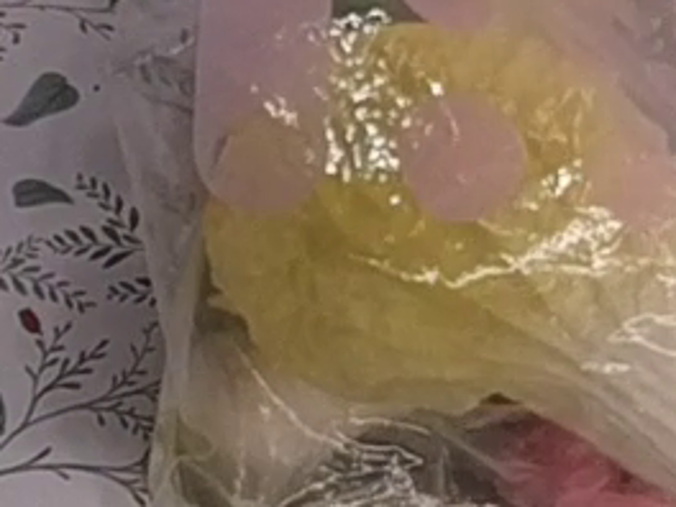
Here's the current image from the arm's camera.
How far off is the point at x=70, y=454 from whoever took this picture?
11.4 inches
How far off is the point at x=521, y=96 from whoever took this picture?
7.3 inches
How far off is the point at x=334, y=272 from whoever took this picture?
7.1 inches
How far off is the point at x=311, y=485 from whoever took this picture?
9.4 inches
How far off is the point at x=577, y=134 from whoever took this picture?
7.4 inches
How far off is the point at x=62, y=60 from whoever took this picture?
13.2 inches
